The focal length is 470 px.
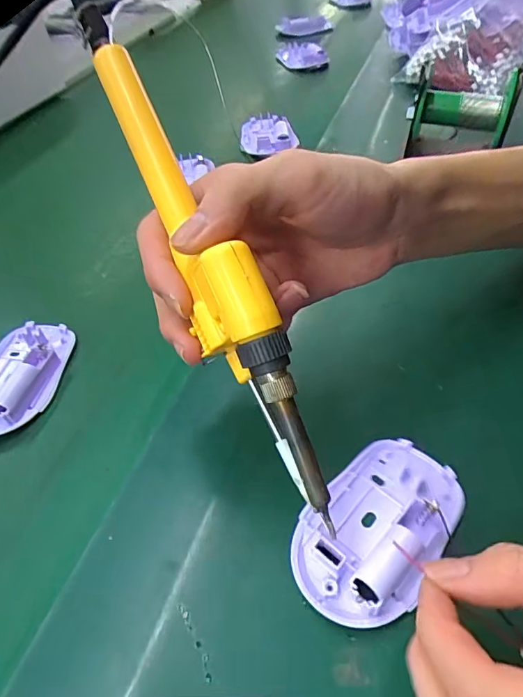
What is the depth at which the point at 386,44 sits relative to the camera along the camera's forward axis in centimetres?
65.1

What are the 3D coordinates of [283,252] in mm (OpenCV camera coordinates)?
(11, -48, 232)

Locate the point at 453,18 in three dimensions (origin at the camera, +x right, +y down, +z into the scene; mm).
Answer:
(224, -386, 546)

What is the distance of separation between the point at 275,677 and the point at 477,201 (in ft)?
0.810

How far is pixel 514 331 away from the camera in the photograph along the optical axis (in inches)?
12.74

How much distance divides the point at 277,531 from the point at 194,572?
43 millimetres

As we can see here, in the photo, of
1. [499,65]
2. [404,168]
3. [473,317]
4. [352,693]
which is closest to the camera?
[352,693]

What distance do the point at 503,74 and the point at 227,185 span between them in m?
0.502

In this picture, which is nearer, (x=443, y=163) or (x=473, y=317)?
(x=443, y=163)

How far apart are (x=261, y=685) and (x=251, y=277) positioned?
16.5 centimetres

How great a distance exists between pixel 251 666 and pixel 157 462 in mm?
110

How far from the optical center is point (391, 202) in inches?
8.20

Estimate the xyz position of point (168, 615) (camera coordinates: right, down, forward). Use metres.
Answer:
(-0.042, 0.120, 0.210)

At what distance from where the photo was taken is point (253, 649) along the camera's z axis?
7.89 inches

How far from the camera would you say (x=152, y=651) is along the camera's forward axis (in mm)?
201

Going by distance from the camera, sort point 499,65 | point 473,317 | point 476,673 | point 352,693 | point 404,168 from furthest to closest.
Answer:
point 499,65, point 473,317, point 404,168, point 352,693, point 476,673

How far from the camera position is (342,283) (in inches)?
9.48

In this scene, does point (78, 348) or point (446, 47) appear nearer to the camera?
point (78, 348)

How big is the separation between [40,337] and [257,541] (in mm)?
202

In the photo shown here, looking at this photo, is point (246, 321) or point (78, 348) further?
point (78, 348)

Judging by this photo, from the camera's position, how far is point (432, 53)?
0.544 m

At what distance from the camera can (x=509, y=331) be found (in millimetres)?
324

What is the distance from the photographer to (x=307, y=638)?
203 millimetres
